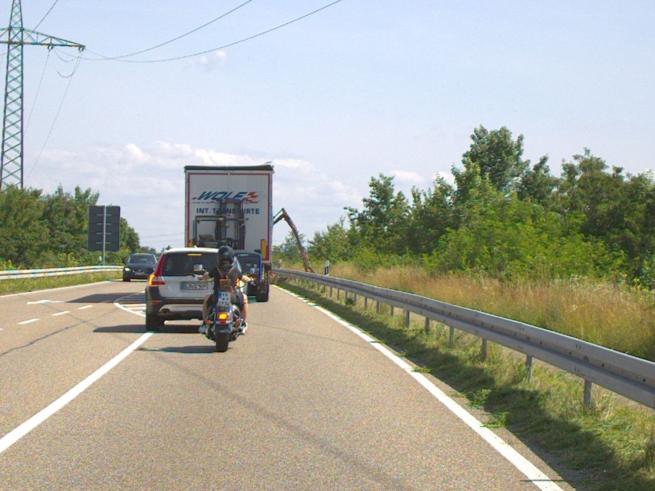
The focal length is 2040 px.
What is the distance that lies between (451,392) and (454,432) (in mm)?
4713

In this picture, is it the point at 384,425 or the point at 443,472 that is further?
the point at 384,425

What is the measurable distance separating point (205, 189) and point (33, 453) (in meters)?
44.8

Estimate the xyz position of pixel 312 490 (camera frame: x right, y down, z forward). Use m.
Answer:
(-0.09, 1.53, 12.85)

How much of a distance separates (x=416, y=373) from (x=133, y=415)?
22.7 ft

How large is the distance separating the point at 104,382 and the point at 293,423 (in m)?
5.20

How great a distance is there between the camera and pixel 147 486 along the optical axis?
1287 cm

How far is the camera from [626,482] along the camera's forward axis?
13.4m

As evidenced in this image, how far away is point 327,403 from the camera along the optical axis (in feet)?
65.2

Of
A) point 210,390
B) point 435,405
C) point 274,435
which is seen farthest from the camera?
point 210,390

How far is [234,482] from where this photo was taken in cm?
1328

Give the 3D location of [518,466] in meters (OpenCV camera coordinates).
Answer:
(1.34, 1.55, 14.36)

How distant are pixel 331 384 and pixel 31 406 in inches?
185

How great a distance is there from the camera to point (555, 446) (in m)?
15.8

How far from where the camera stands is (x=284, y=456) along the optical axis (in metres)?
14.9

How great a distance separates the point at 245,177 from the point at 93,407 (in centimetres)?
4065

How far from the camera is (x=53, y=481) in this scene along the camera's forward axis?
13249 mm

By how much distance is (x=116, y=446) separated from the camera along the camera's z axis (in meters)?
15.4

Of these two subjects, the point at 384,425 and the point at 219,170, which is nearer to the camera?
the point at 384,425

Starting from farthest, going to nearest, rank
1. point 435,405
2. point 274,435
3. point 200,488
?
point 435,405 → point 274,435 → point 200,488

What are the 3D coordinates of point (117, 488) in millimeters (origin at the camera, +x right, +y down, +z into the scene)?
(-1327, 1524, 12827)

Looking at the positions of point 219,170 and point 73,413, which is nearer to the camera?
point 73,413

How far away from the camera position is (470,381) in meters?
23.1
